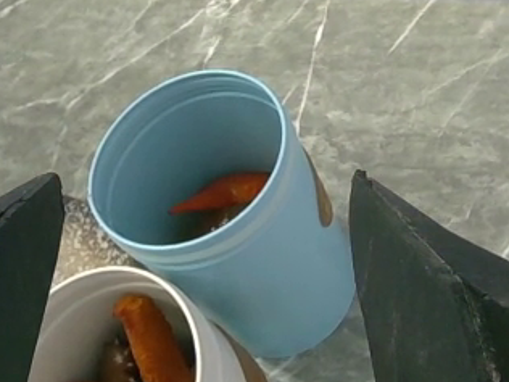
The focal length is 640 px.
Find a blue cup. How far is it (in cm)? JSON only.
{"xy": [268, 276], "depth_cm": 31.5}
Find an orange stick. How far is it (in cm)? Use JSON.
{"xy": [239, 187], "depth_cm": 39.0}
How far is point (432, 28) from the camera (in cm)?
50.2
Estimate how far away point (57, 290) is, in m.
0.295
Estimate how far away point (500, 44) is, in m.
0.469
